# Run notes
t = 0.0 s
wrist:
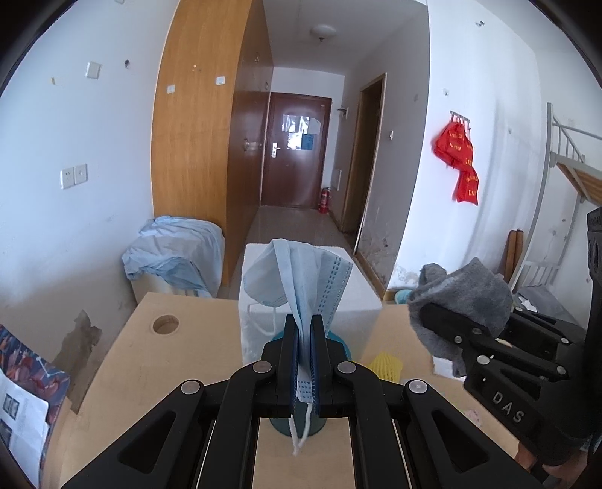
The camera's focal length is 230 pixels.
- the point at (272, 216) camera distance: 352 centimeters
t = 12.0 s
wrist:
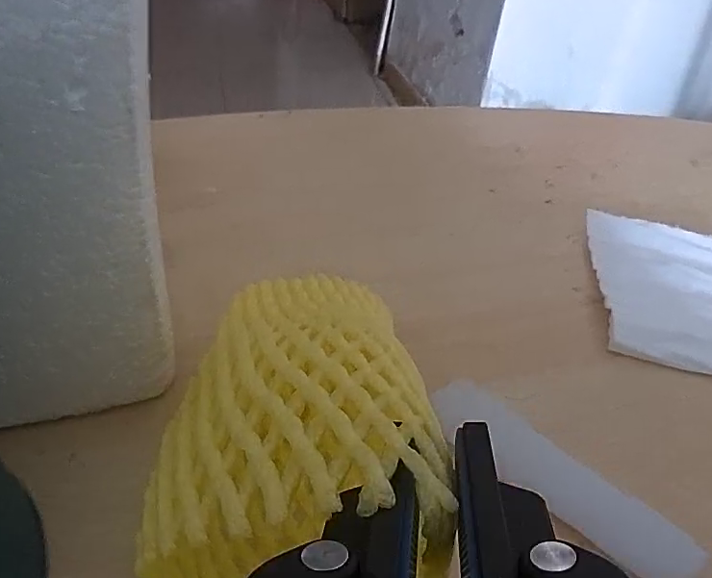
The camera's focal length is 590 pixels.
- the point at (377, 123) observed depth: 36 centimeters
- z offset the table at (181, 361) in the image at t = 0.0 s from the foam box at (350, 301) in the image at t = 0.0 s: 6 centimeters
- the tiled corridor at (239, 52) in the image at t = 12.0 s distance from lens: 241 centimeters
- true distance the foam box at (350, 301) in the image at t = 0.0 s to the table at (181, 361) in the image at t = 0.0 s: 30 centimeters
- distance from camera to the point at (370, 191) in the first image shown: 221 centimeters
